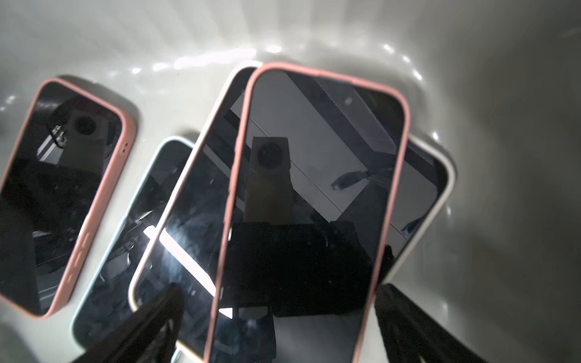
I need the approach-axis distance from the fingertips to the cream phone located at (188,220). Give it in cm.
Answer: approx. 3.2 cm
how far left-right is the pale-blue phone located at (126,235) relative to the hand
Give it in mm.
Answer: 102 mm to the left
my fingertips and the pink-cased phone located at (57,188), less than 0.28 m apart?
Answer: yes
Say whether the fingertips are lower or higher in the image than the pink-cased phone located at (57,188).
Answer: lower
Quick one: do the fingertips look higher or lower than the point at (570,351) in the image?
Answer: higher
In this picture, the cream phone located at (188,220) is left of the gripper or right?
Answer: left
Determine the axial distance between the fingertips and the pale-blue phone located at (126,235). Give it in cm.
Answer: approx. 3.9 cm
